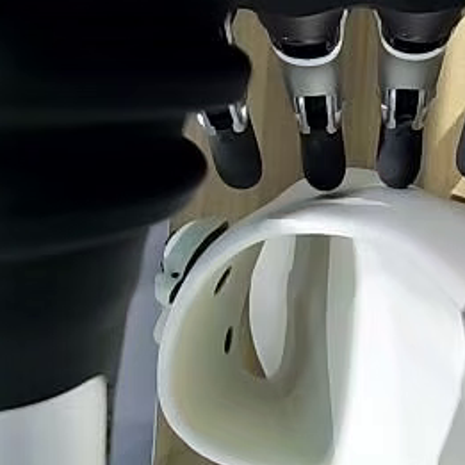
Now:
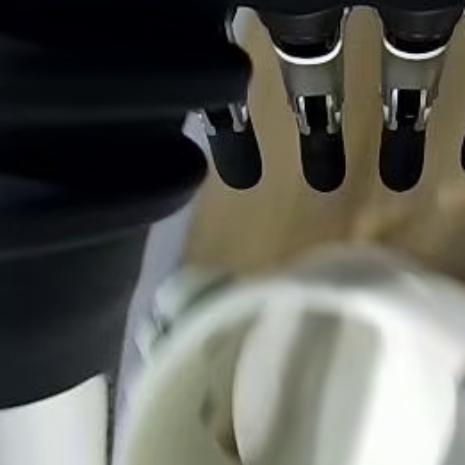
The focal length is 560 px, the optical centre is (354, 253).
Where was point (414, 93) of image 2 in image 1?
on the gripper
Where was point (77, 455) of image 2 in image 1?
on the gripper
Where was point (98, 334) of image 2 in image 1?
on the gripper
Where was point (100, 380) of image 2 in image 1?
on the gripper
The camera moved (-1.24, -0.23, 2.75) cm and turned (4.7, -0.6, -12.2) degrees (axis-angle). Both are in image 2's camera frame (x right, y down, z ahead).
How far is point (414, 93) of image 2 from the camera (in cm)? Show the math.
Same point in image 1: it moves with the camera, so can't triangulate
Estimated depth: about 13.6 cm
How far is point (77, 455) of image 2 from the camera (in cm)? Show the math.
Same point in image 1: it moves with the camera, so can't triangulate
Estimated depth: about 7.6 cm
